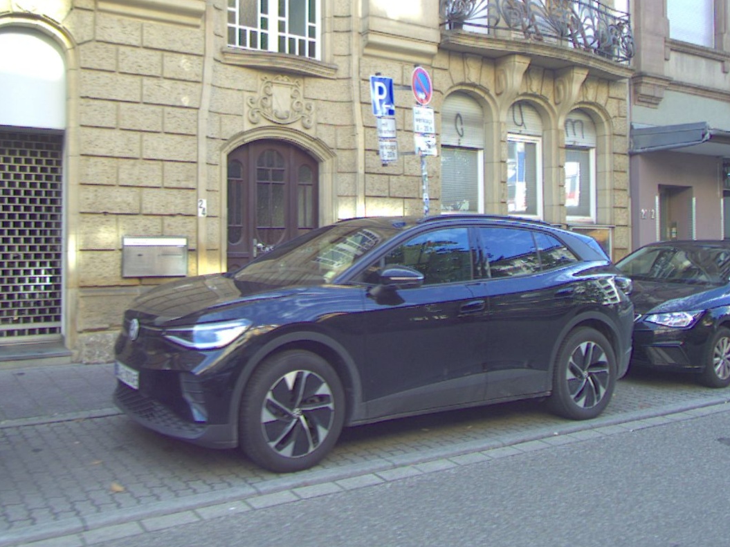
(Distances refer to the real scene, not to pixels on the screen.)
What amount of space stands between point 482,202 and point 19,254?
7.10 metres

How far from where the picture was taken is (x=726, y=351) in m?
7.63

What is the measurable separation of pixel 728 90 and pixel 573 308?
11.6m

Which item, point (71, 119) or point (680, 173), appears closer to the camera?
point (71, 119)

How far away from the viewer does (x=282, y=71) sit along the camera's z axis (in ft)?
29.0

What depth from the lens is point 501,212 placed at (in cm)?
1129

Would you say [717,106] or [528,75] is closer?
[528,75]

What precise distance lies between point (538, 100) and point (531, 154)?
88 cm

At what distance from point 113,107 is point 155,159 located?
2.49 ft

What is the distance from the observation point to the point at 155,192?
7.69 meters

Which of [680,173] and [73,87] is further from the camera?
[680,173]

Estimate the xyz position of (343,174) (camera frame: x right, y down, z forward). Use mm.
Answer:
(-314, -1320, 9409)

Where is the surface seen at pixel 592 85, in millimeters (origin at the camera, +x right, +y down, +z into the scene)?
(3929, -3197, 12508)

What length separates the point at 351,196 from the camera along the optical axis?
31.0 ft

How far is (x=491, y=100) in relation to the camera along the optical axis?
11.1 m

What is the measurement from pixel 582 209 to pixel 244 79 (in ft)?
23.6

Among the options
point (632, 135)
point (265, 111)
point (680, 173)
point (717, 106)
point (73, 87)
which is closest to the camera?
point (73, 87)

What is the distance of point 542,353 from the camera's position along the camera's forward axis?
5743 millimetres

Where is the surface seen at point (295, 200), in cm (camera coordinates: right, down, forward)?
(-105, -104, 1002)

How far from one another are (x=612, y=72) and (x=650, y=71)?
102cm

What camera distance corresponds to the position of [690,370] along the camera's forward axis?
7607 millimetres

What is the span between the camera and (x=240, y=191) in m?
8.79

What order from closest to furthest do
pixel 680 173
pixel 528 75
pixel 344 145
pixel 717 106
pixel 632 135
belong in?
pixel 344 145, pixel 528 75, pixel 632 135, pixel 680 173, pixel 717 106
